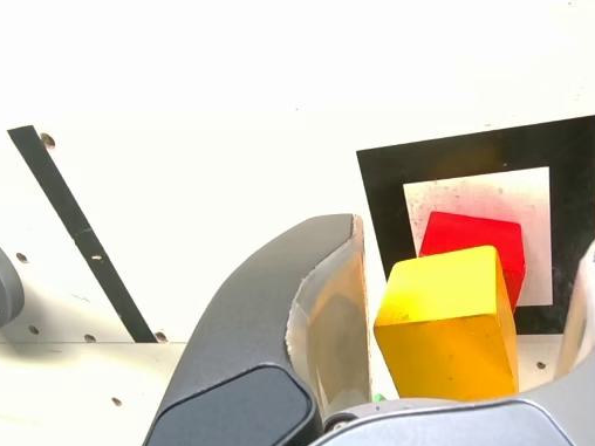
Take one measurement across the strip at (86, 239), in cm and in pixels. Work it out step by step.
Physical span: about 15.0 cm
Opposite edges: (19, 128), (148, 342)
Apparent span = sqrt((148 - 19)^2 + (342 - 128)^2) = 250 px
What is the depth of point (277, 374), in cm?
7.3
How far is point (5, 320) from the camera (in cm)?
32.3
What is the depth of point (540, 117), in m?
0.178
